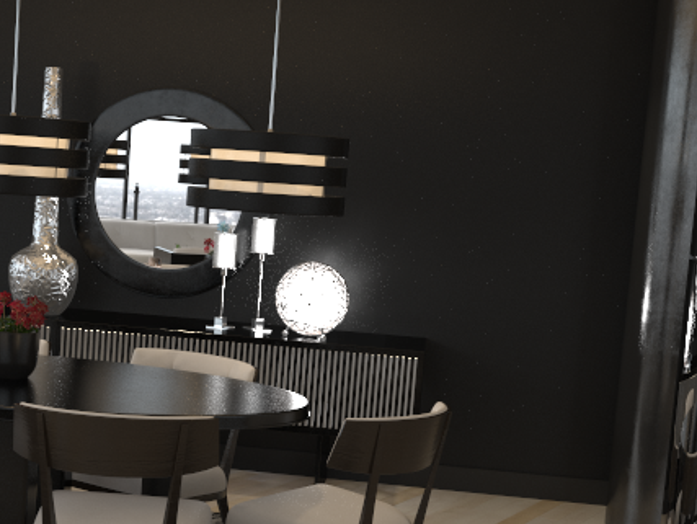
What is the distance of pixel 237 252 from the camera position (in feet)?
24.0

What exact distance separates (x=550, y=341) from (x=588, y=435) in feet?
1.65

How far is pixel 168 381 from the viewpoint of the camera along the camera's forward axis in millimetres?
5187

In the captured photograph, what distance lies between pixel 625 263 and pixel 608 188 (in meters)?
0.38

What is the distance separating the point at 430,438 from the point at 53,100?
3112 millimetres

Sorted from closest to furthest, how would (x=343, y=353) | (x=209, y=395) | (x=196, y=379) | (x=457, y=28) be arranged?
(x=209, y=395) → (x=196, y=379) → (x=343, y=353) → (x=457, y=28)

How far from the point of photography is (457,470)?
733cm

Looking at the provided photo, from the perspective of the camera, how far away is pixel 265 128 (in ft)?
24.0

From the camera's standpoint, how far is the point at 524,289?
728cm

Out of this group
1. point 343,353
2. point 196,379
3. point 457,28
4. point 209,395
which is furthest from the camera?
point 457,28

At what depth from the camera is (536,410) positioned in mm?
7308

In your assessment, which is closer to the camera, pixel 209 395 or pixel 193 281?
pixel 209 395

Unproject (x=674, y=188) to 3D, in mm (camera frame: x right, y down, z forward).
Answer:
(1438, -319, 6571)

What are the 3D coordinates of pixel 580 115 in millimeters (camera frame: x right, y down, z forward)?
(1122, -711, 7215)

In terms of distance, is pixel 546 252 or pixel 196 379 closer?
pixel 196 379

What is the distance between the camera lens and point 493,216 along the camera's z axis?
727 centimetres

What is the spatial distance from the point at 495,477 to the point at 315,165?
119 inches

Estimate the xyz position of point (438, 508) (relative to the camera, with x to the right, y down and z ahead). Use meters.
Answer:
(0.43, 1.18, 6.91)

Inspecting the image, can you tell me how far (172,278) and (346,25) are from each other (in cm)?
154

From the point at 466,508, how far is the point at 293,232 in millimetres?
1625

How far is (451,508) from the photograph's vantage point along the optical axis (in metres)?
6.94

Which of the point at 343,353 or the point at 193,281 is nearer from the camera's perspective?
the point at 343,353

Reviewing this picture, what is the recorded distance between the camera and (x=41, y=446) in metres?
4.26
